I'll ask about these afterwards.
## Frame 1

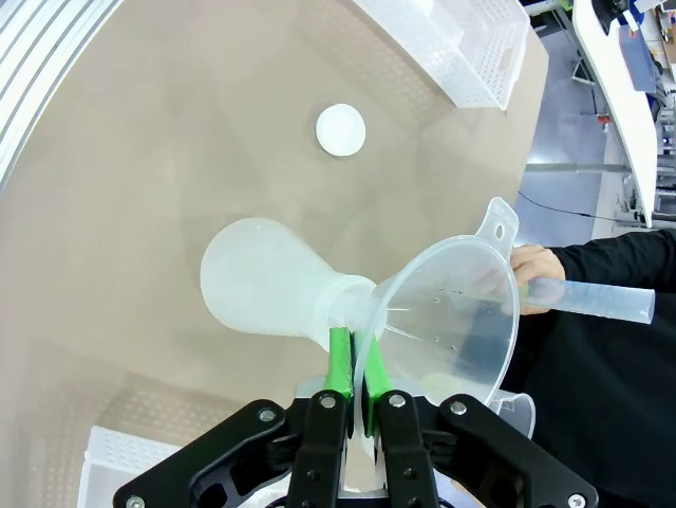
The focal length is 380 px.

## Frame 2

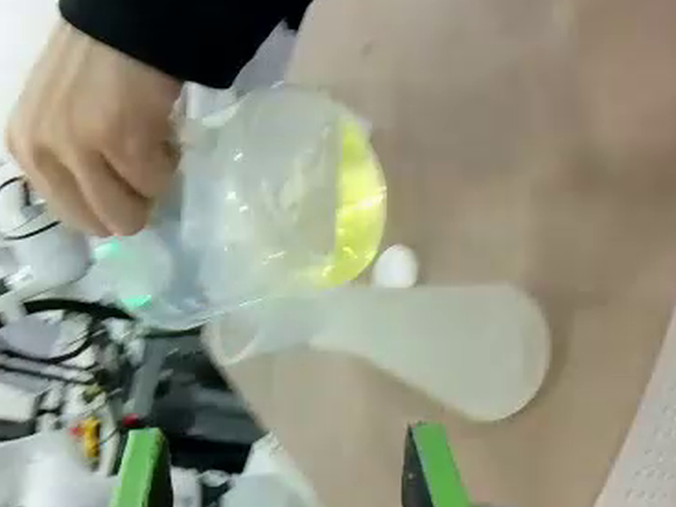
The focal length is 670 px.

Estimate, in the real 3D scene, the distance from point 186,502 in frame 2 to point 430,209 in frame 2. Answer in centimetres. around 56.1 cm
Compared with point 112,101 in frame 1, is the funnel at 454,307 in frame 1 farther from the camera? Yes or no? no
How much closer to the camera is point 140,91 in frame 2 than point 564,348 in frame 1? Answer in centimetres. 17.5 cm
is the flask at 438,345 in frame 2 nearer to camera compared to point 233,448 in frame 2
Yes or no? yes
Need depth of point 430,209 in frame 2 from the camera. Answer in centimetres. around 63.3 cm
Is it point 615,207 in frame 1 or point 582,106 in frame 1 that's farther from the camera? point 615,207 in frame 1
